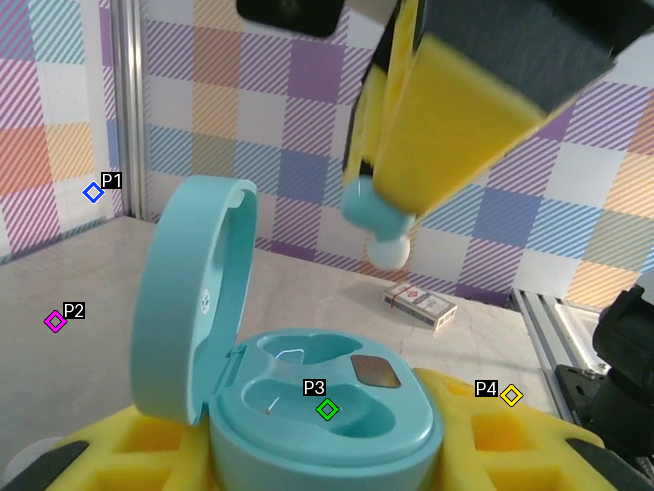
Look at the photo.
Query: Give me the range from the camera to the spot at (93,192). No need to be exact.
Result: 716 millimetres
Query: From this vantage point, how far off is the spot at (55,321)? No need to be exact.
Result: 445 millimetres
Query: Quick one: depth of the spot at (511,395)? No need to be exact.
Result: 436 millimetres
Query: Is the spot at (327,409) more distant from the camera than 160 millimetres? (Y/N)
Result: N
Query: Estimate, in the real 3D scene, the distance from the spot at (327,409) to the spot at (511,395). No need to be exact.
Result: 442 millimetres
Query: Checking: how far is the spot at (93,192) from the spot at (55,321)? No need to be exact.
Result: 344 millimetres
